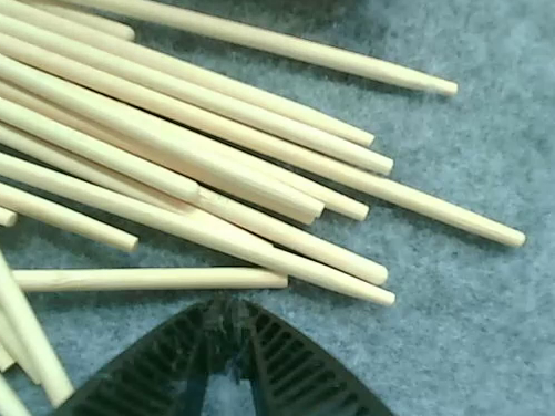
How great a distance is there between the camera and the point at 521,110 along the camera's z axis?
14.9cm

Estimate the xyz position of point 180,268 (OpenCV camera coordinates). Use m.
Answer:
(-0.026, 0.016, 0.132)

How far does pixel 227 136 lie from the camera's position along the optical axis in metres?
0.137

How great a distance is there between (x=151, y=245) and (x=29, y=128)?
0.043 meters

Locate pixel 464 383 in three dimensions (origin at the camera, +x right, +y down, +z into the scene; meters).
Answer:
(0.050, 0.047, 0.136)

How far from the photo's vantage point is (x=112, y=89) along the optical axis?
13.6 centimetres

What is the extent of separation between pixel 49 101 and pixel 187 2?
4.9 centimetres

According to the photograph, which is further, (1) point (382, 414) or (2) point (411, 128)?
(2) point (411, 128)

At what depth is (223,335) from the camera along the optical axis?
10.8 cm

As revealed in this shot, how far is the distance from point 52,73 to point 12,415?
3.52 inches

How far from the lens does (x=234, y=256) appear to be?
137mm

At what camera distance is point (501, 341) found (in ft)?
0.455

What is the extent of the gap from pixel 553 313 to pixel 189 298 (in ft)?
0.329

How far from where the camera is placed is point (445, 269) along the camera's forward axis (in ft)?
0.462

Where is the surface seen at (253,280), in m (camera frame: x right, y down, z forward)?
(-0.007, 0.019, 0.133)

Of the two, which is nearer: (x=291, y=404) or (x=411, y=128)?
(x=291, y=404)

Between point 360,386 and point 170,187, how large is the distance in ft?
0.225

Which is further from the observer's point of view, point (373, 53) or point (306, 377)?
point (373, 53)

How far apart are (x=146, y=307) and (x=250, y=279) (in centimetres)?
2.9

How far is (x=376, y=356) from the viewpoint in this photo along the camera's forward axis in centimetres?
13.6

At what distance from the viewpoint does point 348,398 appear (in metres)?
0.090
